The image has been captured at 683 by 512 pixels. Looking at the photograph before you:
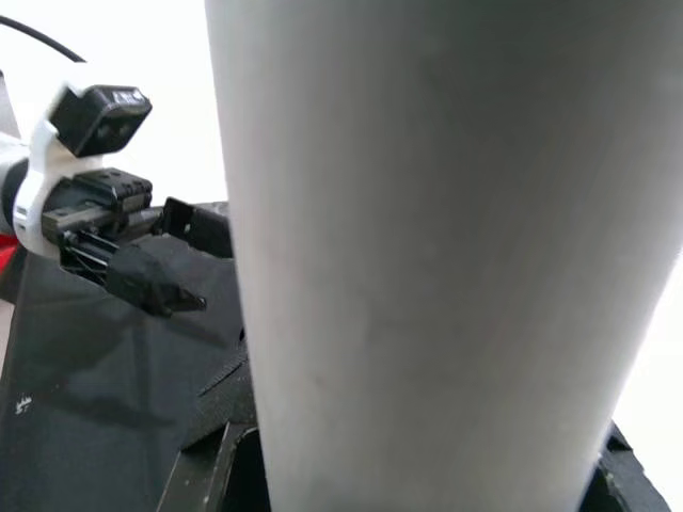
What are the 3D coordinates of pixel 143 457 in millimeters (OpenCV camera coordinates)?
(-126, 131, 278)

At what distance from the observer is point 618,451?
65mm

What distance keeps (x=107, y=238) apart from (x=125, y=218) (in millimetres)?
19

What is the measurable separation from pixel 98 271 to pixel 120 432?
0.127m

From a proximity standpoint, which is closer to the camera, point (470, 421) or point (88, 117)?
point (470, 421)

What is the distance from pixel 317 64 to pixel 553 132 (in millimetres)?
25

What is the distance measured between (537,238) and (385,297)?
0.017 meters

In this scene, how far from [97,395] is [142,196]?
151 millimetres

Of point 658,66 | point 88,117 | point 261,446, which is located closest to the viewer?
point 658,66

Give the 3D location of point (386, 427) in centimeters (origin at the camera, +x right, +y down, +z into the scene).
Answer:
(0.6, 2.2, 5.5)

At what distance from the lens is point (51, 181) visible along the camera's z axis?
0.765 feet

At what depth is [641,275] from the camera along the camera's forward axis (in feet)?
0.160

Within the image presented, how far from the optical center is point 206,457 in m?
0.064

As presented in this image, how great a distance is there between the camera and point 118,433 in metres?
0.290

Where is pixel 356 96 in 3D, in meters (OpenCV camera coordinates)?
(0.002, -0.016, 0.044)

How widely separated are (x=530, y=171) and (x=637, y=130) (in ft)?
0.038

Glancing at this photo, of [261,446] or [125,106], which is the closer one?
[261,446]

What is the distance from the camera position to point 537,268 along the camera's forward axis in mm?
46

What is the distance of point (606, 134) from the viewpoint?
0.043m

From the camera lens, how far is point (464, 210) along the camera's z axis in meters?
0.045

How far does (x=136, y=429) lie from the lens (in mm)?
293

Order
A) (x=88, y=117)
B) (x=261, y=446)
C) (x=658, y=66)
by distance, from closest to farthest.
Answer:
(x=658, y=66), (x=261, y=446), (x=88, y=117)

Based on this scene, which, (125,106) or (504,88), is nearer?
(504,88)
